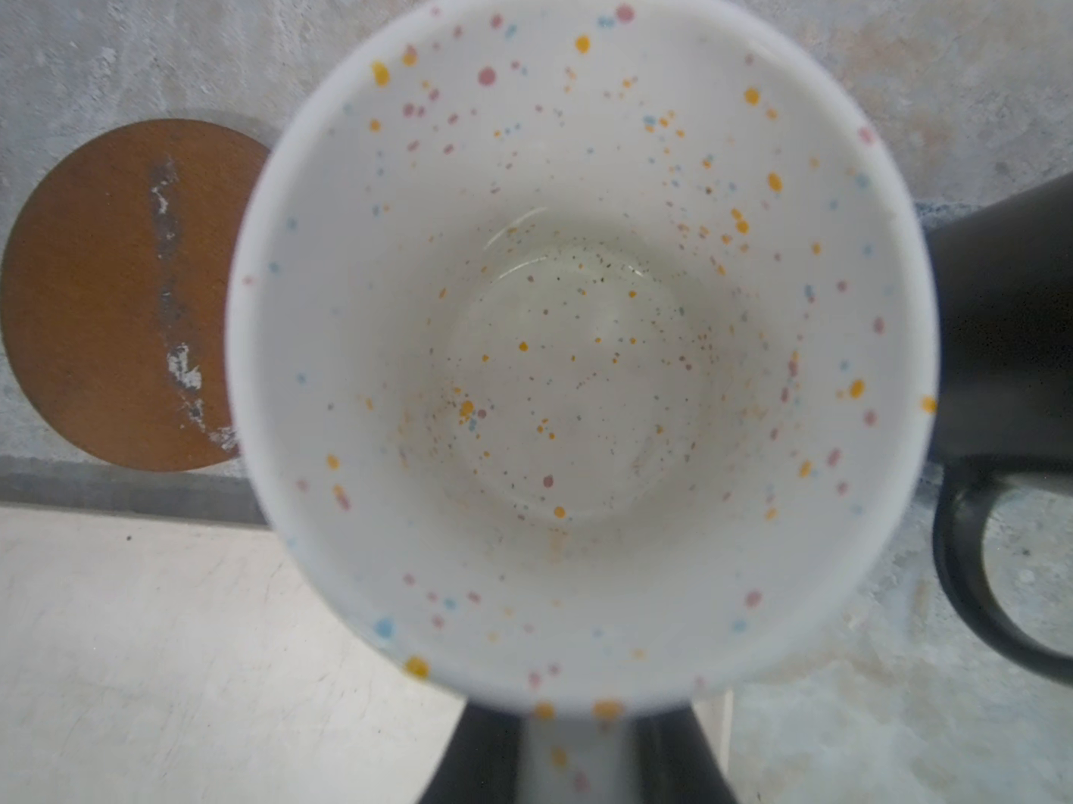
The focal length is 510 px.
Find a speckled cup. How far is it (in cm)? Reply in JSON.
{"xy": [581, 343], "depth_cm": 15.0}
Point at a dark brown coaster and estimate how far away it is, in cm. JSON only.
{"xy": [122, 242], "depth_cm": 16.7}
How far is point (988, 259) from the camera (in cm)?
12.8
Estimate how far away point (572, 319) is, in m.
0.150
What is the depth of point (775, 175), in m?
0.082
